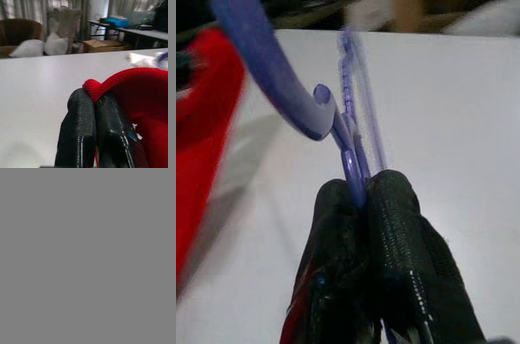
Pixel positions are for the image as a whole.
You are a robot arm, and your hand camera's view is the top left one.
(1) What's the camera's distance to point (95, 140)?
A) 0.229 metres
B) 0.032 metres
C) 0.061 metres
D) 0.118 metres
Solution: C)
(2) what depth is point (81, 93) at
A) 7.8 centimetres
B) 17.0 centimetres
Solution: A)
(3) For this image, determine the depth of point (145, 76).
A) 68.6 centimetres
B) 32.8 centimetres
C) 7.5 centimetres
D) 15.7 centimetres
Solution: C)
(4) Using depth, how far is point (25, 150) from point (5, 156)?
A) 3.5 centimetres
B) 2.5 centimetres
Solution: B)
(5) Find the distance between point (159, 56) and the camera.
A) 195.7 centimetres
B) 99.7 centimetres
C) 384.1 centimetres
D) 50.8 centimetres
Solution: D)
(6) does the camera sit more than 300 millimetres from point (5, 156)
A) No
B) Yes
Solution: A)
